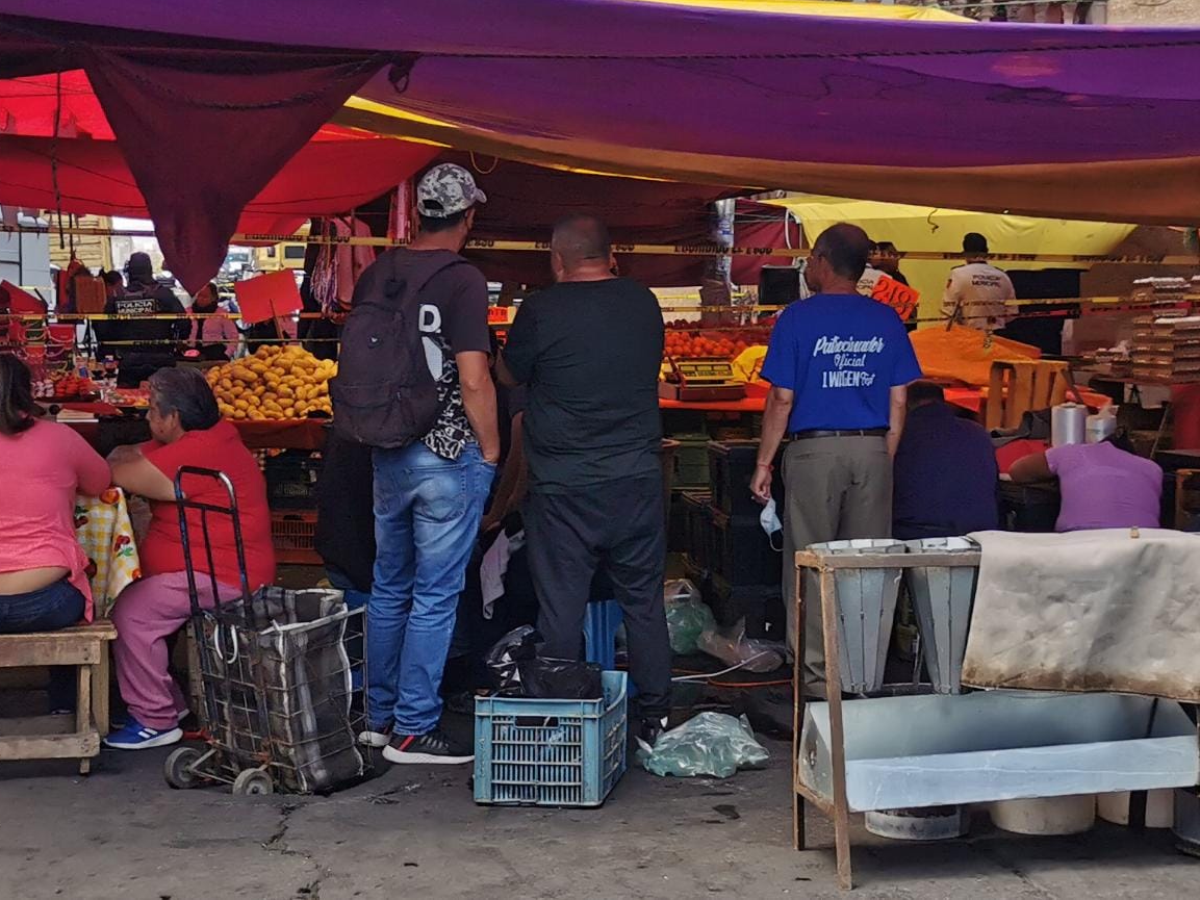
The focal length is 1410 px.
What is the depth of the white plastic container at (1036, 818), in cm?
442.2
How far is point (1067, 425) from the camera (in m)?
6.03
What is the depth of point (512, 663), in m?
5.67
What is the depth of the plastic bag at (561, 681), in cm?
479.3
